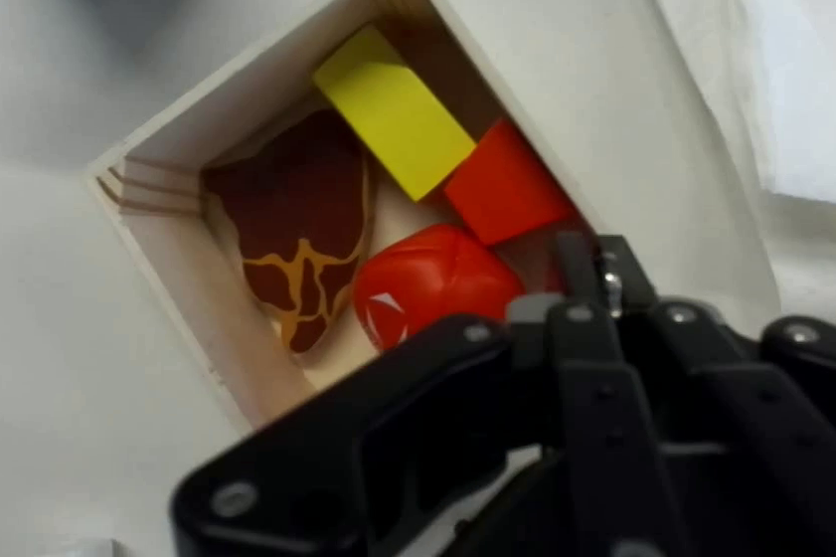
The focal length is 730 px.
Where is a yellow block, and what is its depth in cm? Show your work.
Pixel: (370, 83)
Edges: (339, 48), (446, 175)
Size in pixels = √((446 − 339)² + (175 − 48)²) = 166 px
True size ≈ 6.0 cm
Depth = focal length × true size / size in pixels = 730 × 6.0 / 166 = 26.4 cm
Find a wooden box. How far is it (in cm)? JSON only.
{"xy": [250, 97], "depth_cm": 25.7}
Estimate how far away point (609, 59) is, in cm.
27.6
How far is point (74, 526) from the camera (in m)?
0.302
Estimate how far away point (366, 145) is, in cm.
25.9
